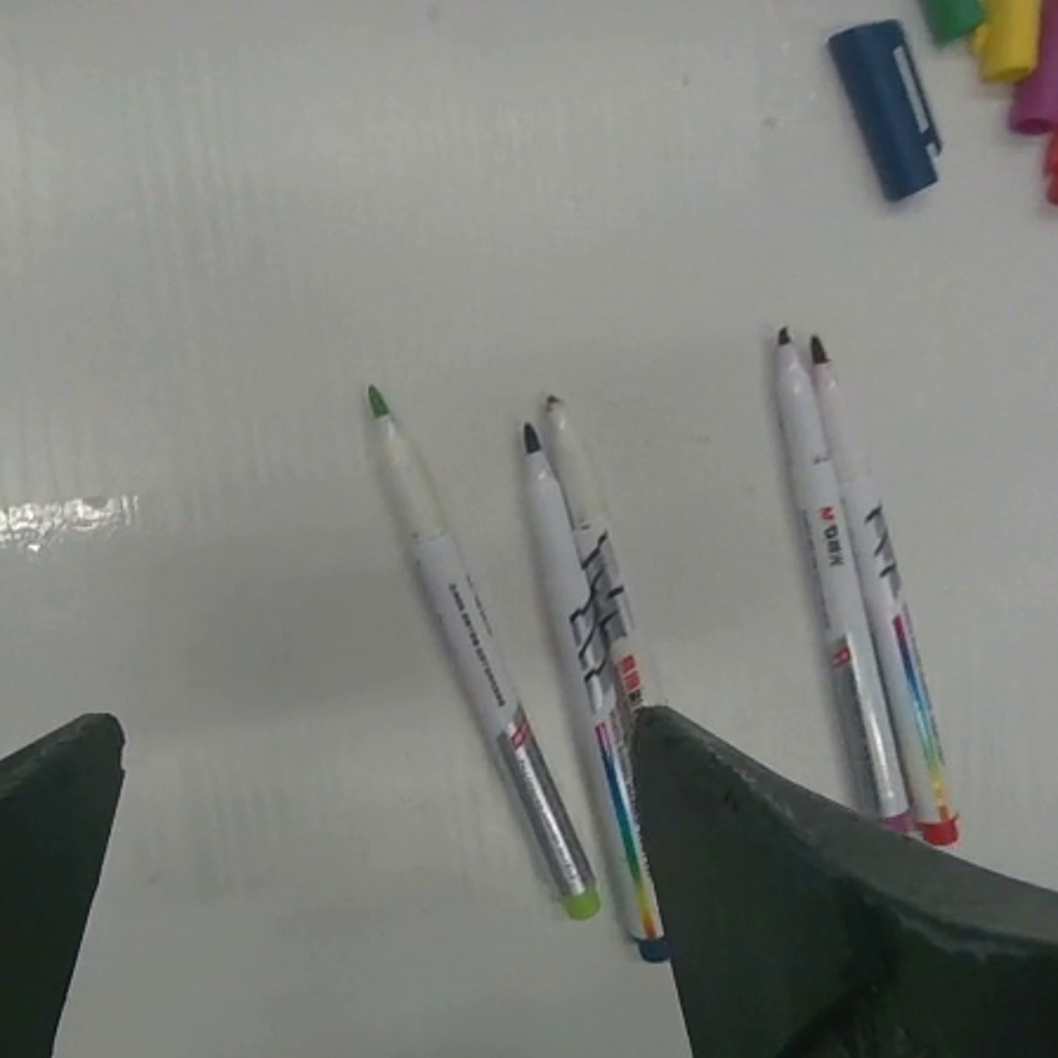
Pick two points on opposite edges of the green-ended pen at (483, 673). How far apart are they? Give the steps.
Physical size: about 13.6 cm
Endpoints: (368, 396), (585, 917)
Size in pixels = sqrt((585 - 368)^2 + (917 - 396)^2) = 564 px
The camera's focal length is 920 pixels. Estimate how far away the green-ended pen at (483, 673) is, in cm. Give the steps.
Depth = focal length * physical size / size in pixels = 920 * 13.6 / 564 = 22.2 cm
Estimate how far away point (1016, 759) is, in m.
0.247
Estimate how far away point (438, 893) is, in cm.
22.2
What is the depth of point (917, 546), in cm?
23.5
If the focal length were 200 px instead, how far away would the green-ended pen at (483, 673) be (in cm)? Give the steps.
Depth = focal length * physical size / size in pixels = 200 * 13.6 / 564 = 4.8 cm
